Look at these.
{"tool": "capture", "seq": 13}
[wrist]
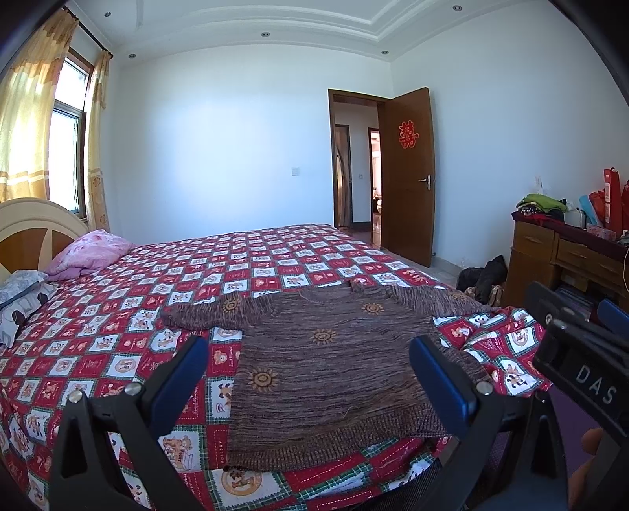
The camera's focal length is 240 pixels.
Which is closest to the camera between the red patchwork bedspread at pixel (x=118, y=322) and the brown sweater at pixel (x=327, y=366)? the brown sweater
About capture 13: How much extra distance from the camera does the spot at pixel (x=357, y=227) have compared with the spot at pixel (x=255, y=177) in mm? ~2163 mm
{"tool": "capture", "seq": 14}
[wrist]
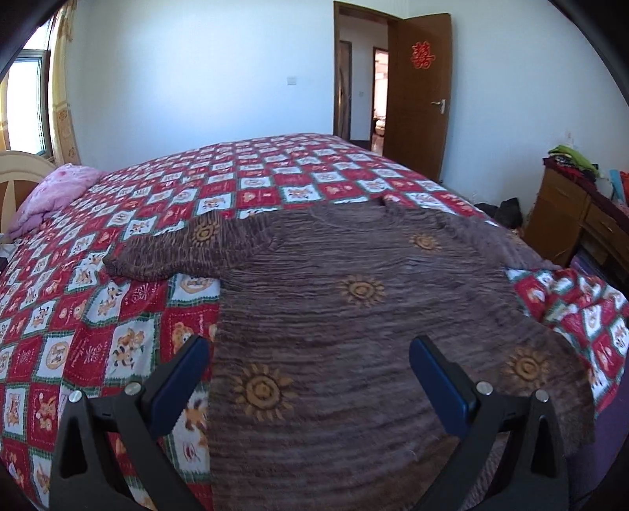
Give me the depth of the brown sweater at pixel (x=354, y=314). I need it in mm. ~250 mm
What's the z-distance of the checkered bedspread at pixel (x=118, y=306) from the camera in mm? ~253 mm
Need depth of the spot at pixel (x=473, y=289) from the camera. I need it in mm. ~266 mm
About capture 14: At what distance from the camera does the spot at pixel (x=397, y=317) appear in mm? ~244 mm
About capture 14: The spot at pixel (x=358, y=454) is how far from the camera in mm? ~144 mm
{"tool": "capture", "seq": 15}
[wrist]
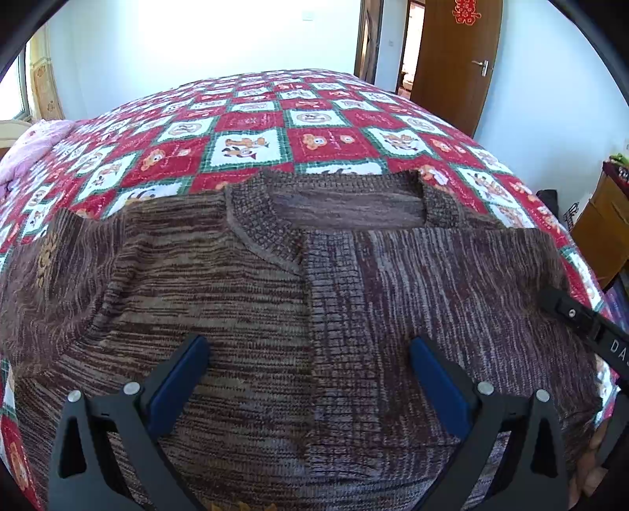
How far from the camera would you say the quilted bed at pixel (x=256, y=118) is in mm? ~306 mm
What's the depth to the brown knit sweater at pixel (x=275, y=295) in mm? ~116 mm
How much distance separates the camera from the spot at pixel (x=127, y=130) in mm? ~342 mm
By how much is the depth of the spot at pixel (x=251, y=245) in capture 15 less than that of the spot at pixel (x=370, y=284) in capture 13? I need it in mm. 572 mm
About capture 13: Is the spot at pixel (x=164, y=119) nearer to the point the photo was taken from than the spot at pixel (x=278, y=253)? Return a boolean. false
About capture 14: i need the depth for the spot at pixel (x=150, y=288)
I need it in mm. ~283 mm
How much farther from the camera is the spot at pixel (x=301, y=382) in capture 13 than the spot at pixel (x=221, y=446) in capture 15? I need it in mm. 288 mm
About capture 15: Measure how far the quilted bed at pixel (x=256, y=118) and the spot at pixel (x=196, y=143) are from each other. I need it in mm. ~111 mm
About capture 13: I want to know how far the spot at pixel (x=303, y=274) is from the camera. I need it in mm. ~814 mm
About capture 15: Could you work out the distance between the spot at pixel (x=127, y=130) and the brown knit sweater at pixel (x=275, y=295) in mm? ~529 mm
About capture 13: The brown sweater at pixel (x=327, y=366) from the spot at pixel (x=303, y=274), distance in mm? ~448 mm
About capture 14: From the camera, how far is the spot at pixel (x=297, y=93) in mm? ~1877 mm
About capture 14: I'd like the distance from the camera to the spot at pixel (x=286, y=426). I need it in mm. ~162 mm
